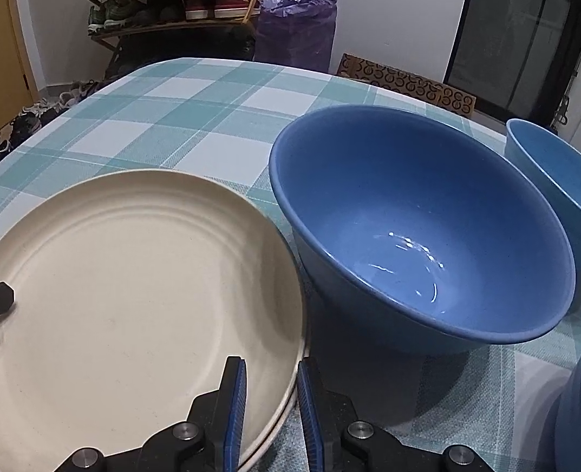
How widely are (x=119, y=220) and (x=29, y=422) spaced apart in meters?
0.137

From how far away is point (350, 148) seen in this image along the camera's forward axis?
0.208 m

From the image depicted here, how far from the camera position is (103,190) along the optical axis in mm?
195

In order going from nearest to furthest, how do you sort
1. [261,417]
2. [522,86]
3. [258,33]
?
1. [261,417]
2. [258,33]
3. [522,86]

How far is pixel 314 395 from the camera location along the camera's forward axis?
8.8 centimetres

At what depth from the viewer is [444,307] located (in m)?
0.187

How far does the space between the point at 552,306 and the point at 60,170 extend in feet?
1.308

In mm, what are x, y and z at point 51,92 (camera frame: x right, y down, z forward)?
(-1461, -984, 1553)

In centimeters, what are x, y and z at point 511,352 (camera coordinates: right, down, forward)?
(15.5, 7.3, 18.3)

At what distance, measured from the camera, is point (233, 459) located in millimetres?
65

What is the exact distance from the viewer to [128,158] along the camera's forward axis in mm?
291

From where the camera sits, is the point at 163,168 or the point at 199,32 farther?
the point at 199,32

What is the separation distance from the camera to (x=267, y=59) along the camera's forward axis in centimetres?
87.6

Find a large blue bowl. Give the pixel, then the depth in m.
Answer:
[417,231], 0.222 m

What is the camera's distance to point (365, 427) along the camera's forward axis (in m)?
0.071

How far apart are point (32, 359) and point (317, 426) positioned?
16.7 centimetres

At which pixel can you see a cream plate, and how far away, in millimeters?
(125,302), 167 millimeters

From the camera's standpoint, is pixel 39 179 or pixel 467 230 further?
pixel 39 179

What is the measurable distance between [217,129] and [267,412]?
0.292m
